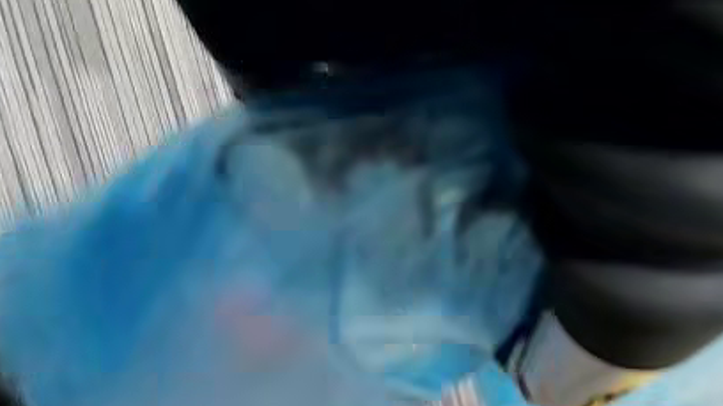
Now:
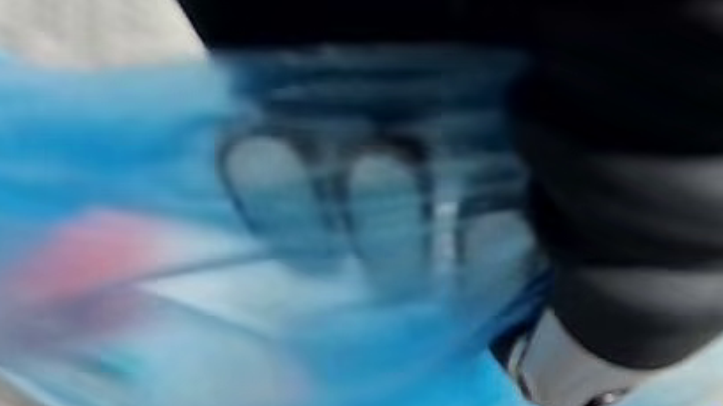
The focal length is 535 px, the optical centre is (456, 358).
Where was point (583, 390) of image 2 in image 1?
on the gripper
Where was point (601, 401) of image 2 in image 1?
on the gripper
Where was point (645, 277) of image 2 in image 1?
on the gripper
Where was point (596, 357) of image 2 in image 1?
on the gripper
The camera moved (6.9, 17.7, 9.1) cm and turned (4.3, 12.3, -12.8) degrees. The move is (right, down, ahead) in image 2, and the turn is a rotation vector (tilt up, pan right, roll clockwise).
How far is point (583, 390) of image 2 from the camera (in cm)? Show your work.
Same point in image 1: it moves with the camera, so can't triangulate
Estimated depth ≈ 9.2 cm
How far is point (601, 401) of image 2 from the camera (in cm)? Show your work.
Same point in image 1: it moves with the camera, so can't triangulate
Estimated depth ≈ 9.5 cm
